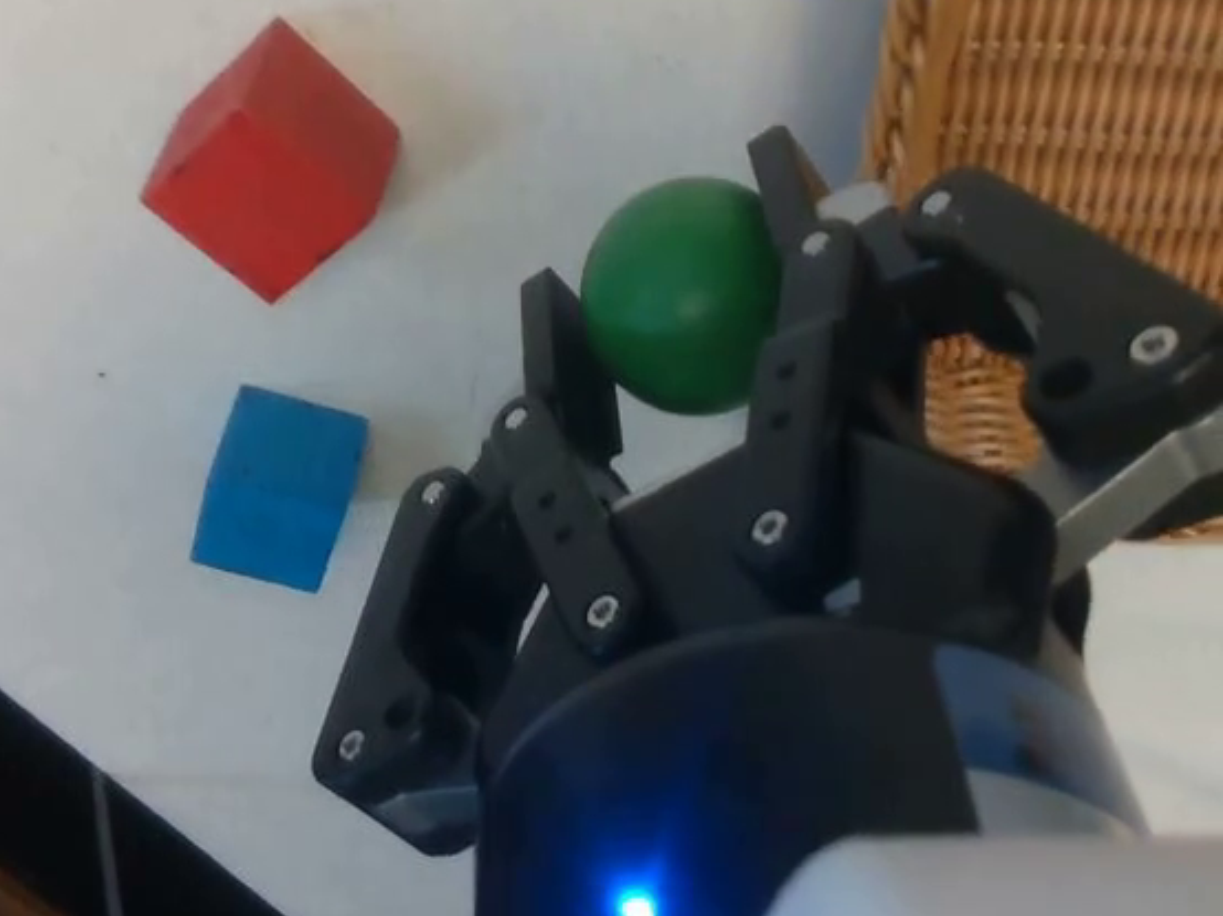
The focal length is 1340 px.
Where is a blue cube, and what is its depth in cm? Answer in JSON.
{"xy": [283, 480], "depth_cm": 47.1}
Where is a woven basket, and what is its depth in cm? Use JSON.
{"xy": [1054, 51], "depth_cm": 36.5}
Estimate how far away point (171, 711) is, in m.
0.654
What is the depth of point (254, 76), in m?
0.371
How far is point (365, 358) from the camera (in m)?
0.483
